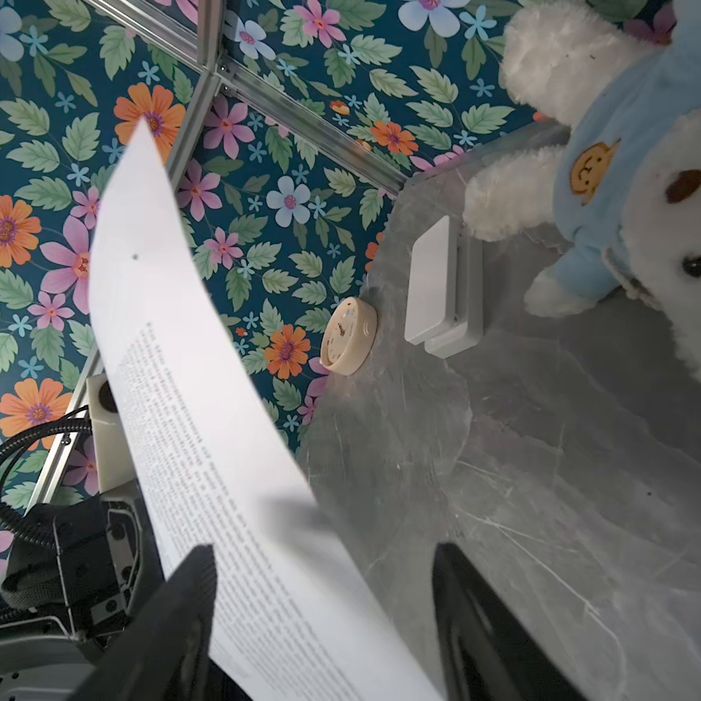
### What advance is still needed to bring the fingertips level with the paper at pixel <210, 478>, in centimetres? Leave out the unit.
2.8

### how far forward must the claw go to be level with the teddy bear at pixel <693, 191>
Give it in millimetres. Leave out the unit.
131

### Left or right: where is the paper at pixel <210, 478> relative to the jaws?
left

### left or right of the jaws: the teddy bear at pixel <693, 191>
right

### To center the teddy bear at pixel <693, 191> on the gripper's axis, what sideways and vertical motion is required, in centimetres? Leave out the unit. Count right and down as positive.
[17.5, -6.5]

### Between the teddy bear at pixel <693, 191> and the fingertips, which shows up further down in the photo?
the fingertips

